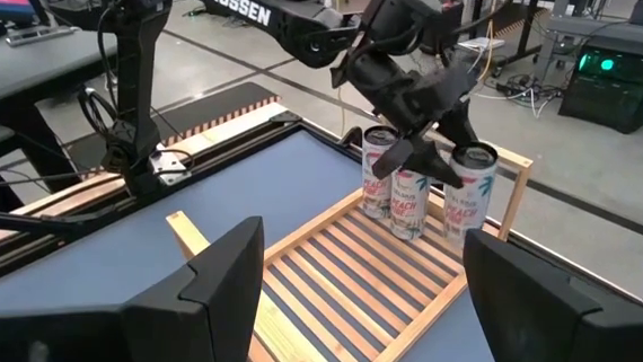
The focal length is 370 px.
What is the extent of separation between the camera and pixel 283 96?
2.936 m

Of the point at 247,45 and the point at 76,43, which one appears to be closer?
the point at 76,43

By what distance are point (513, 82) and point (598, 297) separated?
3098mm

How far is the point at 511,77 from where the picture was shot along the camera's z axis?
284.2 cm

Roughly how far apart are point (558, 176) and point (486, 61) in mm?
1440

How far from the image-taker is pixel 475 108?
256.4cm

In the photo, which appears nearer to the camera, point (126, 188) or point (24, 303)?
point (24, 303)

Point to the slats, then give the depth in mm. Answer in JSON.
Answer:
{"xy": [346, 272], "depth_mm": 557}

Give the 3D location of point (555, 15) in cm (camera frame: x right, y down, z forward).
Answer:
(163.7, -116.2, 245.4)

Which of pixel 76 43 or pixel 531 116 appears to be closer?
pixel 76 43

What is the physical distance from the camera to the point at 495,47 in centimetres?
305.2

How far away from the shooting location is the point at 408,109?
0.431 m

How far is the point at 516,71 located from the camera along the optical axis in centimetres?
289.4

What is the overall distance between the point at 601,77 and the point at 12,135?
9.395 feet

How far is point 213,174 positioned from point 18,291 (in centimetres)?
36.0

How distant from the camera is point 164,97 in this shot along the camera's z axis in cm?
305.2

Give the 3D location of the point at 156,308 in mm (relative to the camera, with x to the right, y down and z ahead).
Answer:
(-24, 19, 55)

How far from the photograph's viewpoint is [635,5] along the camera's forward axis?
2188 millimetres
